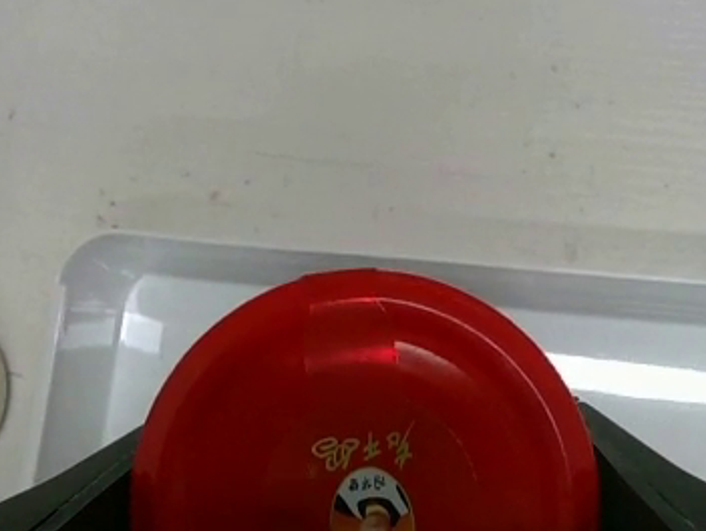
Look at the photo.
[INFO] the red-capped amber jar at (363,509) distance from viewpoint: 10.6 centimetres
[INFO] camera depth of the tray at (523,284): 23.6 centimetres
[INFO] the surface at (379,198) compared to the surface at (355,302), nearer: the surface at (355,302)
[INFO] farther from viewpoint the surface at (244,507) vs the surface at (550,220): the surface at (550,220)
[INFO] the surface at (451,246) camera depth: 27.1 centimetres
[INFO] distance from camera to the surface at (19,244): 30.3 centimetres
